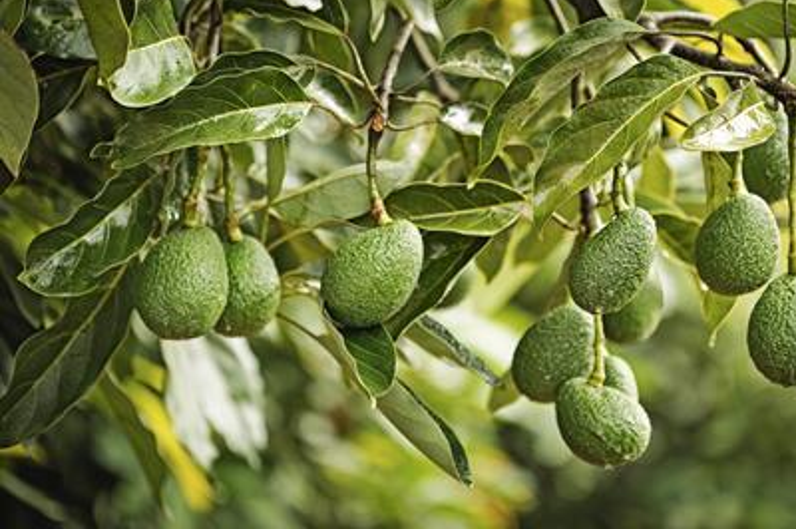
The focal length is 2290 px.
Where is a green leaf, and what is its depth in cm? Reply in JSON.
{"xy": [213, 116], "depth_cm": 166.0}
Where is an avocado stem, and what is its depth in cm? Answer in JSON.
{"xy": [795, 191], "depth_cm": 169.9}
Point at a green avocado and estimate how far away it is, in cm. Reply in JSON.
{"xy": [795, 329], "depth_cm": 166.4}
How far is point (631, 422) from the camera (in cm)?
173.3
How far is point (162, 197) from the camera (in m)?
1.774
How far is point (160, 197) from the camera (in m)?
1.777
